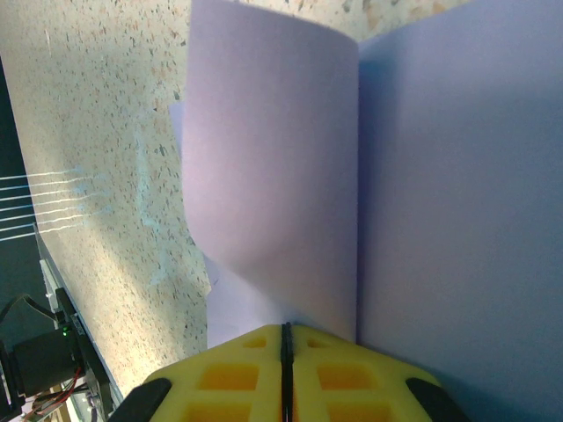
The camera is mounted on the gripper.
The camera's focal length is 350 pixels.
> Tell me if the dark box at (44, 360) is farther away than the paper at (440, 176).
Yes.
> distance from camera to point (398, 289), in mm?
Around 68 mm.
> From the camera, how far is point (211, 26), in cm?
I'd estimate 6.0 cm.
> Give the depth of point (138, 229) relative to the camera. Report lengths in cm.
It's roughly 18.1 cm from the lens.
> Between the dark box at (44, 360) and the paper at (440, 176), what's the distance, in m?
About 0.476 m, straight-line.
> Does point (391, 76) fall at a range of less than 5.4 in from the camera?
Yes.
